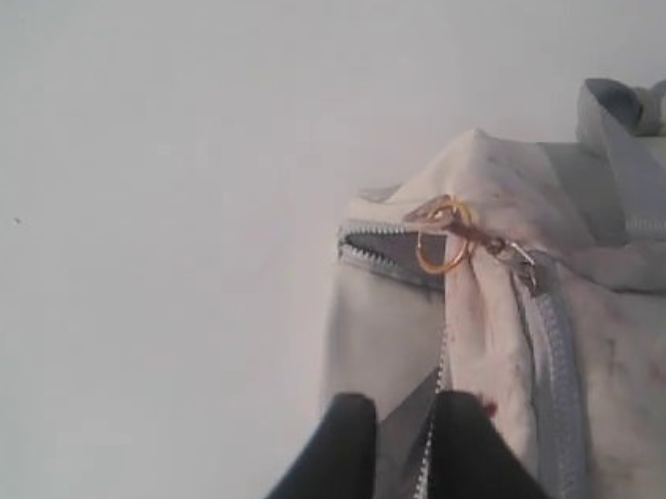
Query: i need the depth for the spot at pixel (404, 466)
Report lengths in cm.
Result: Around 34.1 centimeters.
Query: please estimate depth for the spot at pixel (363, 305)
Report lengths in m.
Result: Around 0.425 meters.
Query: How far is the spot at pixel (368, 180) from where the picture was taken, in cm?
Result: Around 47.7 centimeters.
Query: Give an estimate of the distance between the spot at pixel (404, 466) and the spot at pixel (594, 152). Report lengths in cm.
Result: Around 19.3 centimeters.
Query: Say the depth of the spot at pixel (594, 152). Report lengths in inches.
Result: Around 15.9 inches.
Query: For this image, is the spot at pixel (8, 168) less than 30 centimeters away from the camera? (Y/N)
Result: N.
